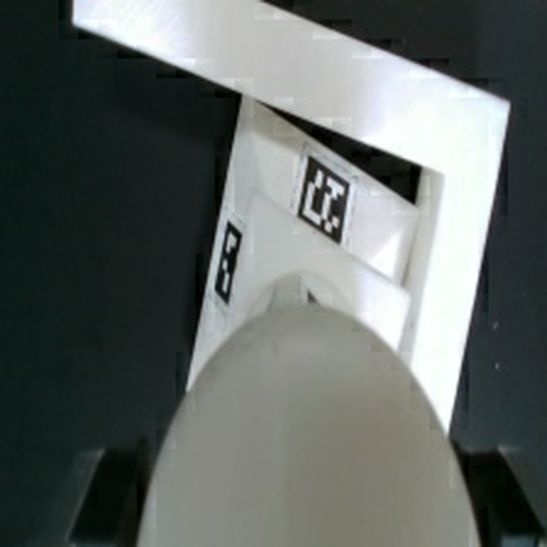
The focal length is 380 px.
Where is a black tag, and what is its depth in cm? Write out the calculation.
Location: (326, 196)
Endpoints: (300, 195), (348, 204)
Size in the image = sqrt((348 - 300)^2 + (204 - 195)^2) = 49 px
Real size: about 2.1 cm
Distance from the camera = focal length * real size / size in the image = 380 * 2.1 / 49 = 16.3 cm
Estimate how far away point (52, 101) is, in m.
0.188
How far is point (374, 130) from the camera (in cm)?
15.2
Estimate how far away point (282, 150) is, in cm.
16.9
